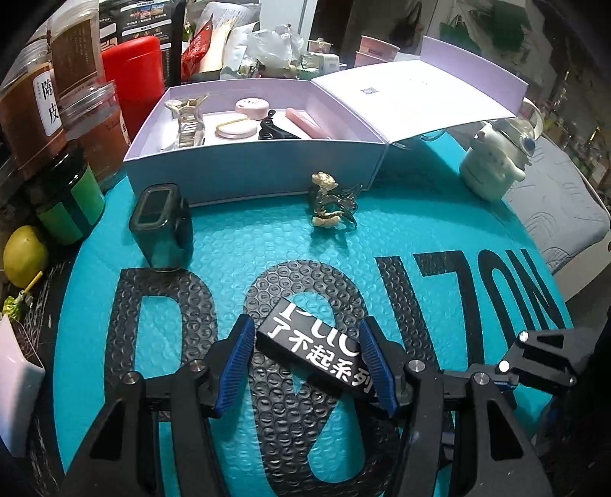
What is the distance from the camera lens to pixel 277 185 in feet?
0.64

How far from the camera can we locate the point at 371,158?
0.20 meters

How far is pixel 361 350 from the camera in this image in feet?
0.36

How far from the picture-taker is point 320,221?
0.578ft

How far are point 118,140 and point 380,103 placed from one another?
0.29 m

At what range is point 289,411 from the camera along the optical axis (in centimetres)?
10.9

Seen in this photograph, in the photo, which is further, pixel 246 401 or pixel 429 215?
pixel 429 215

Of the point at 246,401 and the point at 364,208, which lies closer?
the point at 246,401

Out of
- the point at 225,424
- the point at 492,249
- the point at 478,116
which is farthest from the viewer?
the point at 492,249

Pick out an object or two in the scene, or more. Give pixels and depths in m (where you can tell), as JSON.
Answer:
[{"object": "dark square jar", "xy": [162, 225], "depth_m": 0.116}, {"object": "open lilac box", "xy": [252, 168], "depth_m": 0.171}, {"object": "box lid", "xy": [416, 99], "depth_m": 0.209}, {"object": "gold hair clip", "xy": [332, 202], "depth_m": 0.171}, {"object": "lemon", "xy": [23, 256]}, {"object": "red canister", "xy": [133, 72]}]

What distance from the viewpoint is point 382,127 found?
197mm

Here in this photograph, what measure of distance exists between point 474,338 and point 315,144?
0.21 m

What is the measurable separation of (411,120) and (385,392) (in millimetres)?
240

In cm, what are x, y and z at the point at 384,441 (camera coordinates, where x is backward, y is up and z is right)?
(-10.3, -10.9, 4.8)

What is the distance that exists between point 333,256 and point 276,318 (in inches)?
3.03

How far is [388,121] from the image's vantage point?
0.654 feet

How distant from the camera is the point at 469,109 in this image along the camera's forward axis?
186mm

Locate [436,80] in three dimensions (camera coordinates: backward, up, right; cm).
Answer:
(-22.7, 26.0, 19.3)
